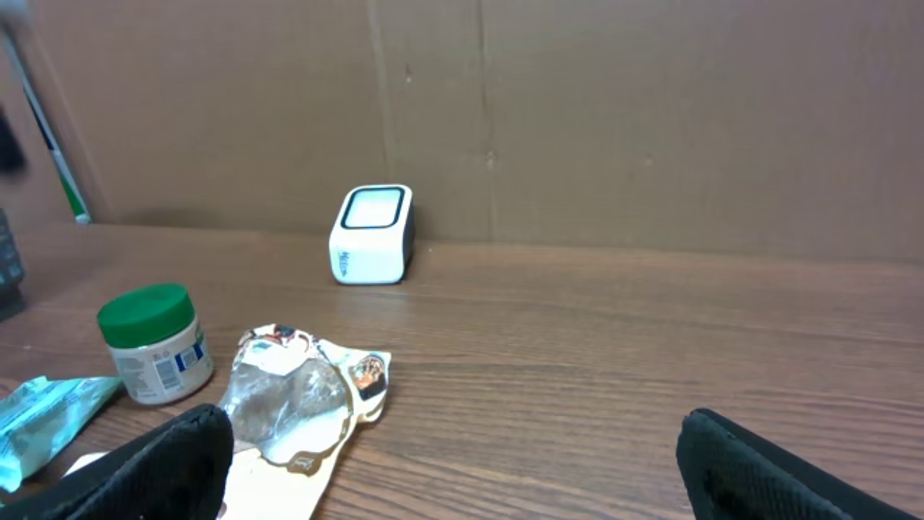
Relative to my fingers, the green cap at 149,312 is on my left.
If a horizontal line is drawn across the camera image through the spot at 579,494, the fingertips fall above it.
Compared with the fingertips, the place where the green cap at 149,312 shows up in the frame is higher.
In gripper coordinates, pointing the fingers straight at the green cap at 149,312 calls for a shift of 25 centimetres to the left and 12 centimetres down.
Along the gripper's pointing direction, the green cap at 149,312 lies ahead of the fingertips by 25 centimetres.
